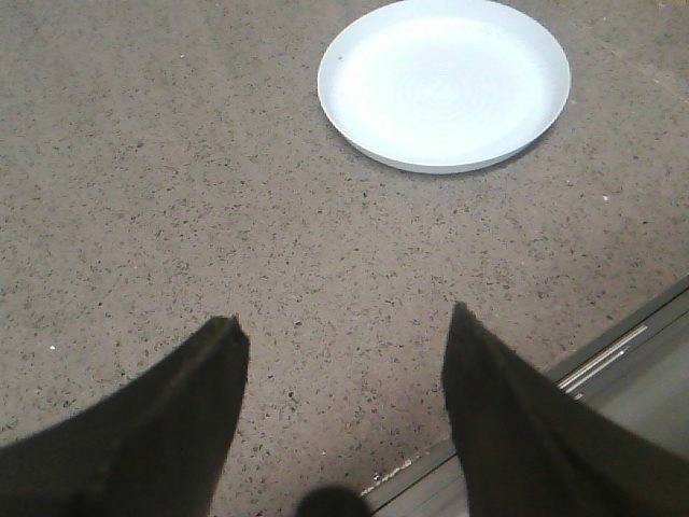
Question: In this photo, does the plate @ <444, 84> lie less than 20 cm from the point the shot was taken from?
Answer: no

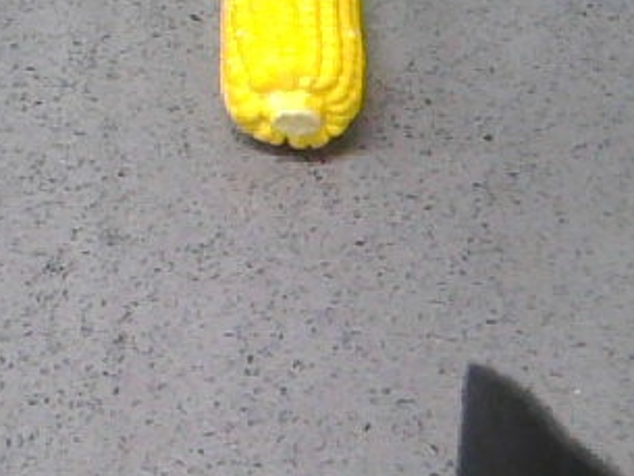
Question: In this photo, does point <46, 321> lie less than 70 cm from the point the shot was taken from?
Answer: yes

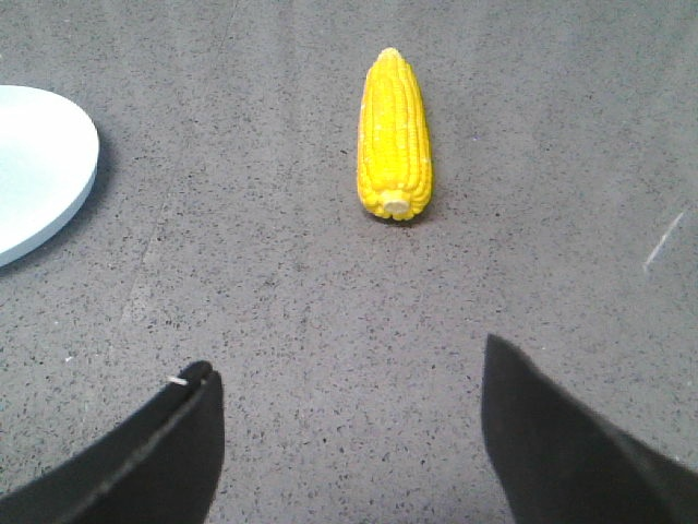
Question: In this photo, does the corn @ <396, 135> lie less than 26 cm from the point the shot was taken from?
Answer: no

